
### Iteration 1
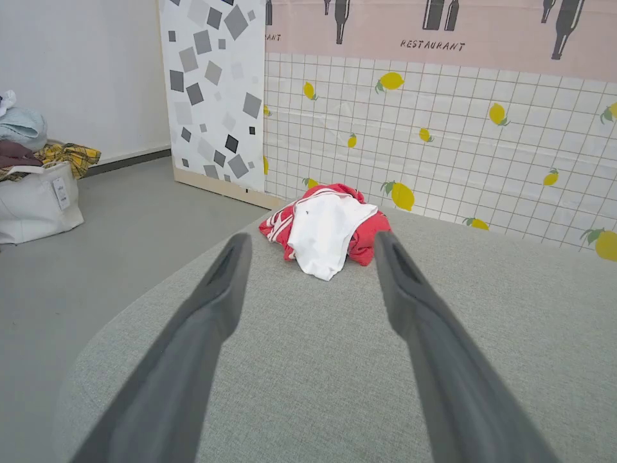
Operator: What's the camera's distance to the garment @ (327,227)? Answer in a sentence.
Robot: I'd say 394 mm.

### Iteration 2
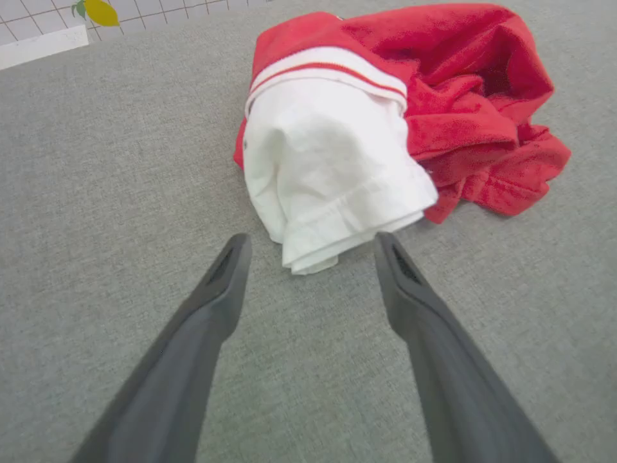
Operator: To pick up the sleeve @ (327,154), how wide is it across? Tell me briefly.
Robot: Roughly 77 mm.
